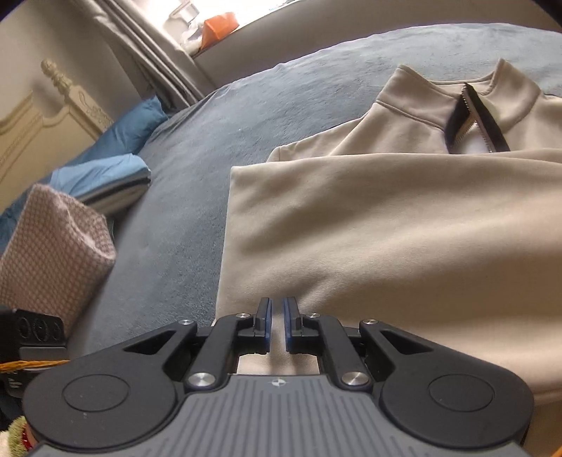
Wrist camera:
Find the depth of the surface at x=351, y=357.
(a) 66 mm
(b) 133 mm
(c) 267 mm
a
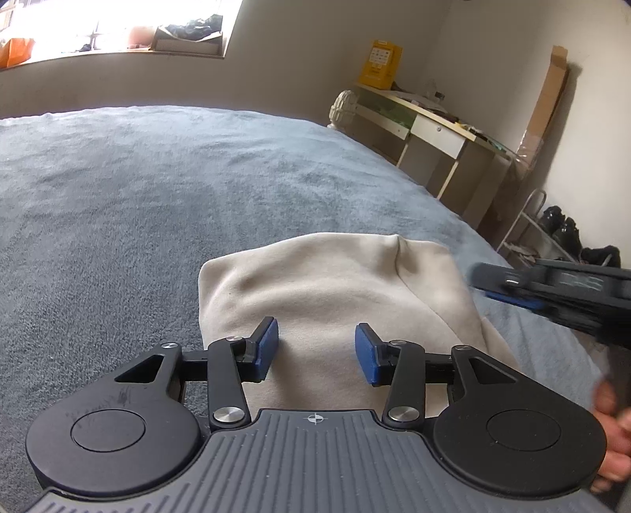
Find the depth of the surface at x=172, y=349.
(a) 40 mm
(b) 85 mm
b
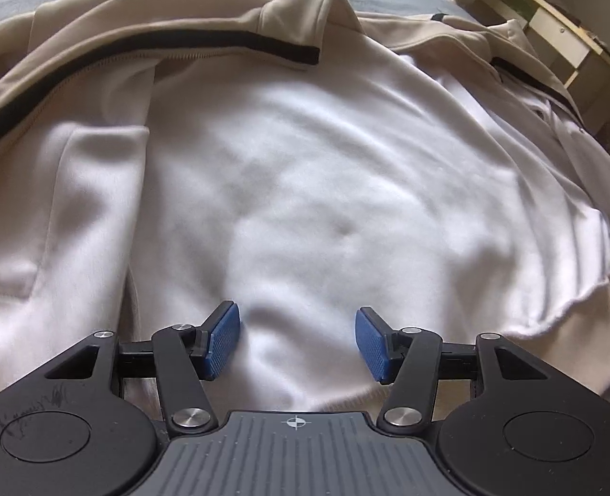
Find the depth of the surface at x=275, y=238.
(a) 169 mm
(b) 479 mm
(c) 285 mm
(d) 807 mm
a
